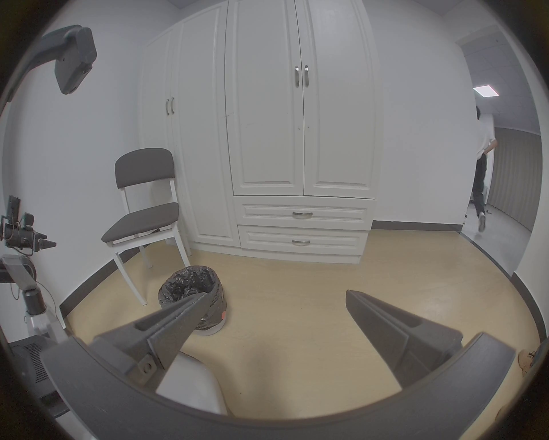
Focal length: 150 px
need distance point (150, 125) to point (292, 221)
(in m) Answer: around 1.184 meters
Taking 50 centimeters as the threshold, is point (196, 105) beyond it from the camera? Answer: yes
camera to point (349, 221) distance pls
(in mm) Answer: around 759 millimeters
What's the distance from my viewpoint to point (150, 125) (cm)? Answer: around 73.9 centimeters
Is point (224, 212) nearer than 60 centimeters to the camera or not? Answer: no
